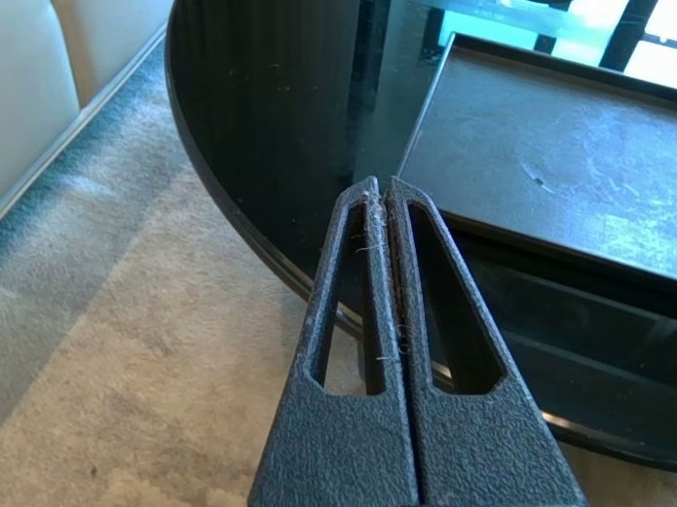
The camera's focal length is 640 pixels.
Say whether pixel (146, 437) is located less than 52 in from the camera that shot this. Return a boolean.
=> true
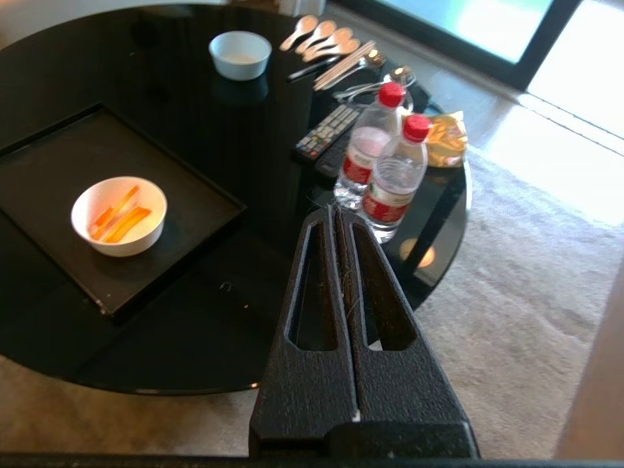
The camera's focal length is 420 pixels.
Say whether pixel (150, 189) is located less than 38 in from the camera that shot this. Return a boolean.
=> true
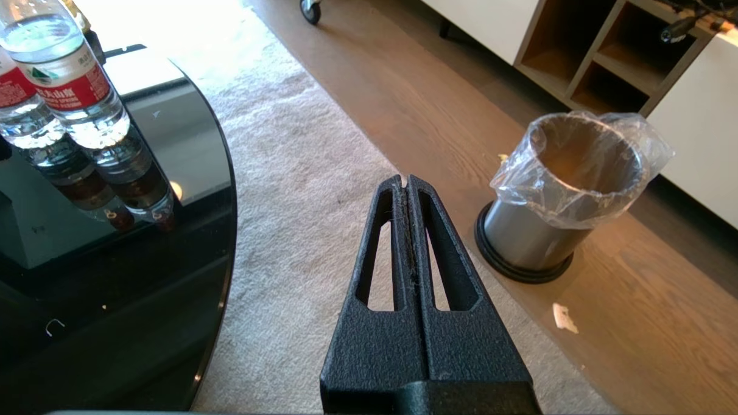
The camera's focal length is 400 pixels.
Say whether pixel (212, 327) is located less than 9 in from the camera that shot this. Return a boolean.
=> false
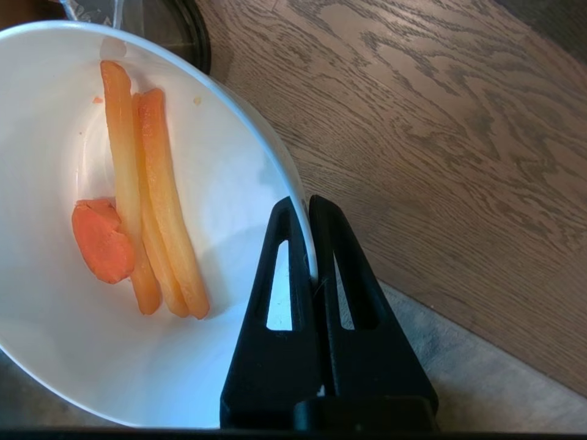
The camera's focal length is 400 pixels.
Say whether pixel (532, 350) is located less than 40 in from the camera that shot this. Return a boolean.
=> true
